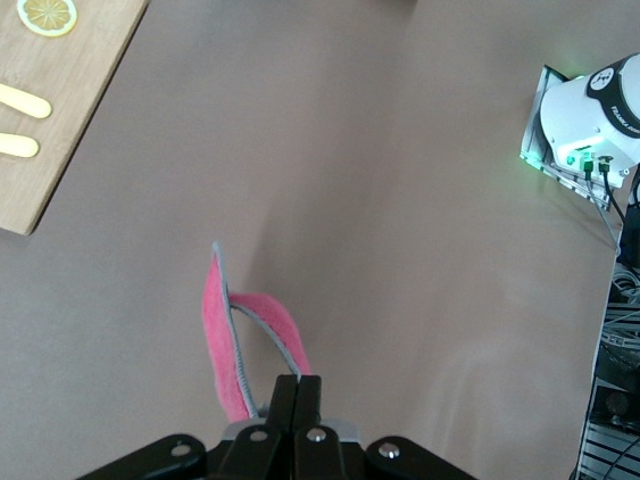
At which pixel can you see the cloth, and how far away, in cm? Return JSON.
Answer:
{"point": [226, 338], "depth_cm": 19.5}
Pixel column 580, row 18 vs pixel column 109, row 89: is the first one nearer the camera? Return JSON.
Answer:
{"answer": false}
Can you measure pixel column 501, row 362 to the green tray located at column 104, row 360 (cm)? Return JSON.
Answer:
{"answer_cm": null}
